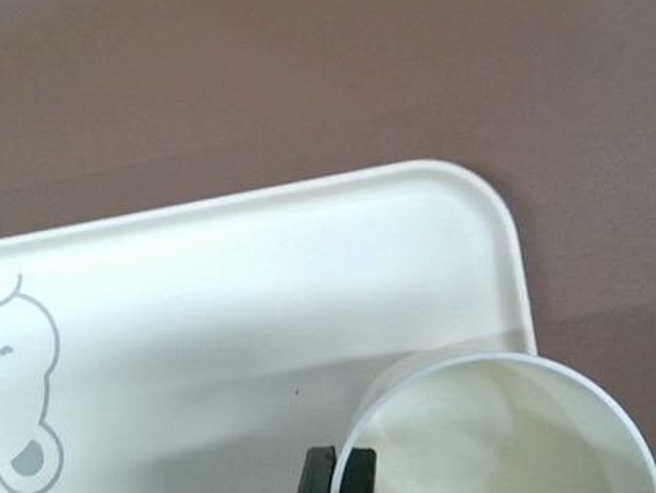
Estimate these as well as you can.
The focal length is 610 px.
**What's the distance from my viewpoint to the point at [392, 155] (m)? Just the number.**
0.23

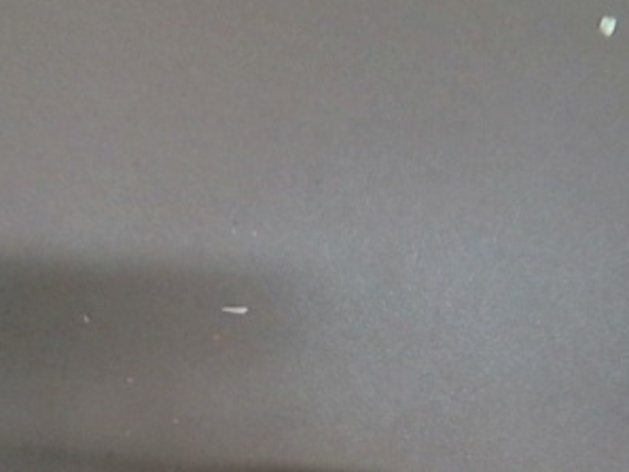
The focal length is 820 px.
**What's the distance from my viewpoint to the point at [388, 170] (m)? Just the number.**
0.22

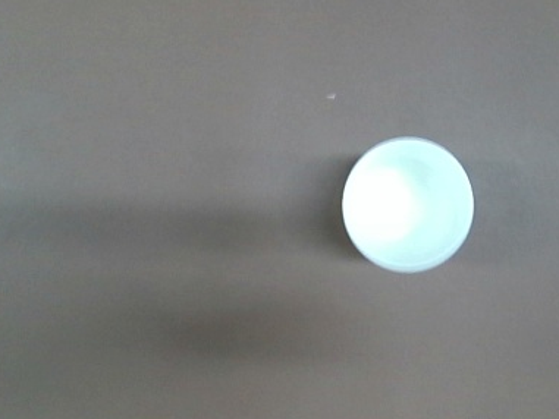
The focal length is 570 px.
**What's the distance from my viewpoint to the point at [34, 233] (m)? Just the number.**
0.43

